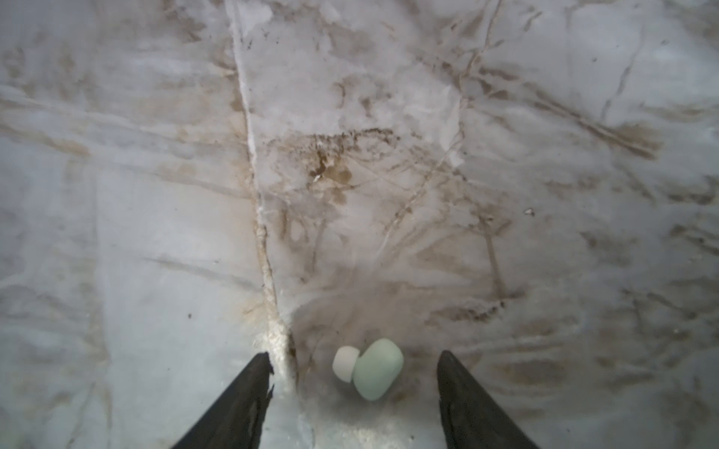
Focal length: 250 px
the loose mint earbud at (x=377, y=369) distance from fingertips - 1.0 centimeters.
